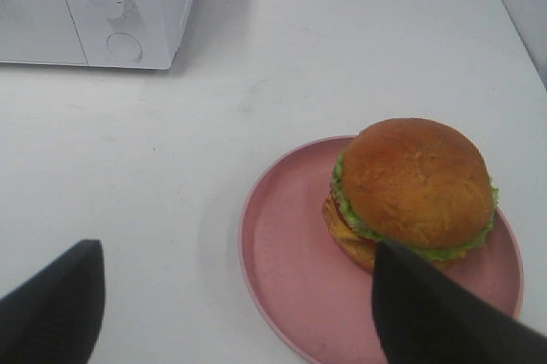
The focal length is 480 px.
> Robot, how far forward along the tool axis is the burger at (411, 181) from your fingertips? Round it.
Approximately 19 centimeters.
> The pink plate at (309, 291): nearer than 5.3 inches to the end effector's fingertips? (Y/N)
N.
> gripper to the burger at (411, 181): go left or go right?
Right.
